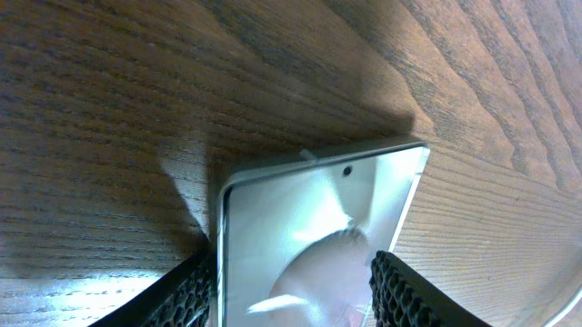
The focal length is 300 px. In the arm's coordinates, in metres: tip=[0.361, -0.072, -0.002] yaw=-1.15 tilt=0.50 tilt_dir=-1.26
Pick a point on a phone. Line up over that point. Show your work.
Phone: pixel (314, 208)
Where the gripper would land: (281, 255)
Error right in the picture ≈ 0.013 m
Error up in the picture ≈ 0.016 m
Picture right, in the arm's axes = (cos(yaw), sin(yaw)) = (cos(-1.15), sin(-1.15)) = (0.408, -0.913)
Picture up, in the arm's axes = (-sin(yaw), cos(yaw)) = (0.913, 0.408)
Move = error right × picture right + error up × picture up = 0.013 × (0.408, -0.913) + 0.016 × (0.913, 0.408) = (0.020, -0.005) m
Goal = tip + move = (0.361, -0.072) + (0.020, -0.005) = (0.381, -0.077) m
Length of the move = √(0.020² + (-0.005)²) = 0.021 m
Lined up to begin with (within 0.02 m)? 0.021 ≥ 0.02, so no
